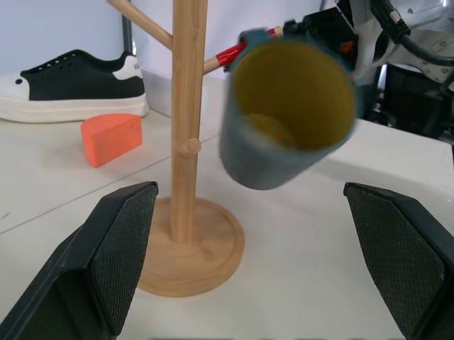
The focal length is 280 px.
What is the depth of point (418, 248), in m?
0.066
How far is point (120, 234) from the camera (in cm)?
6.9
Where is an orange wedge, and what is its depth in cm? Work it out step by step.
Location: (110, 138)
Opposite edges: (83, 144), (142, 133)
Apparent span = √((142 − 83)² + (144 − 133)²) = 60 px
True span ≈ 9.1 cm
Depth = focal length × true span ÷ apparent span = 280 × 9.1 ÷ 60 = 42.5 cm
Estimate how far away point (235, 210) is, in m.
0.325
